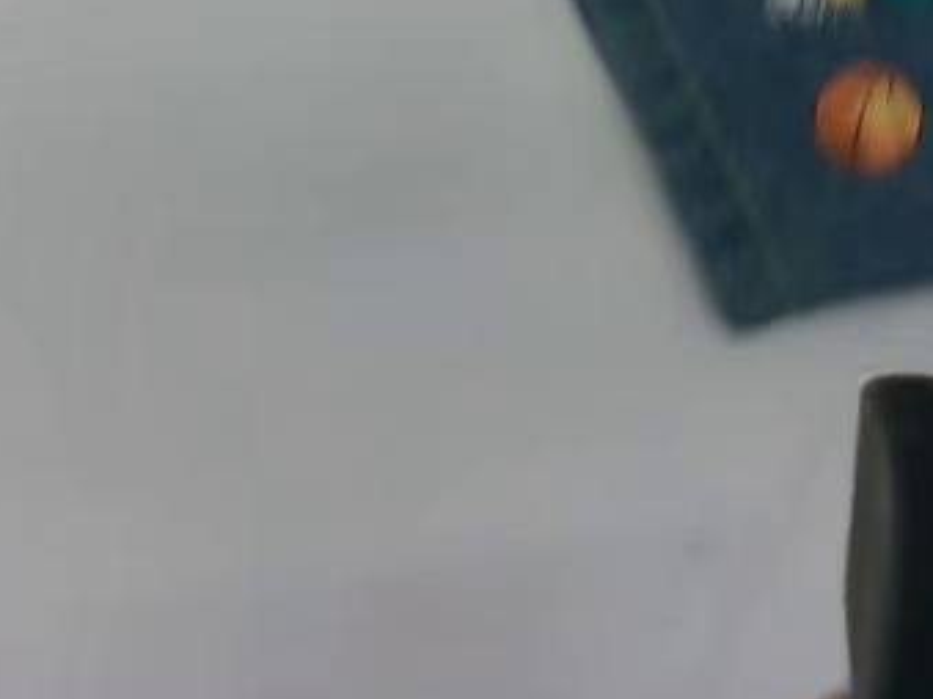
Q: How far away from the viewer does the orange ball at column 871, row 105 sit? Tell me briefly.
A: About 45.1 cm from the camera.
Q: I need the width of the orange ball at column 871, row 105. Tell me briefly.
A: Somewhere near 2.8 cm.
